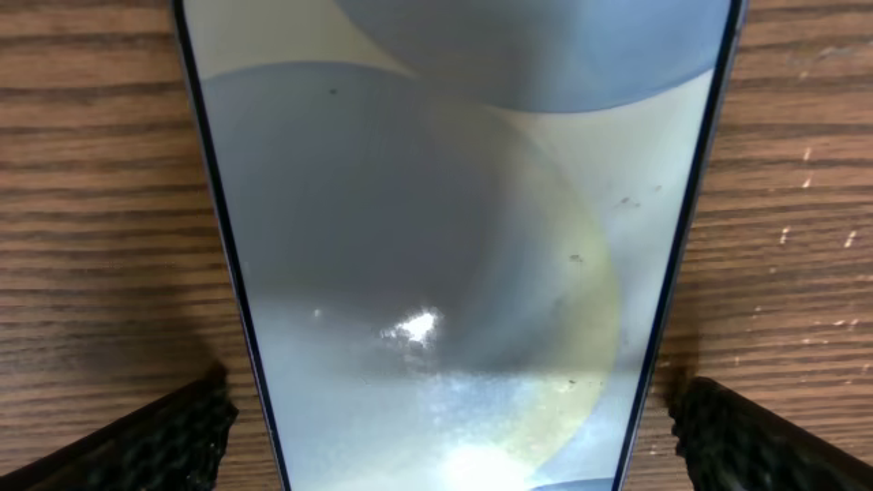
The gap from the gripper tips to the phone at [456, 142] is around 5.6 cm.
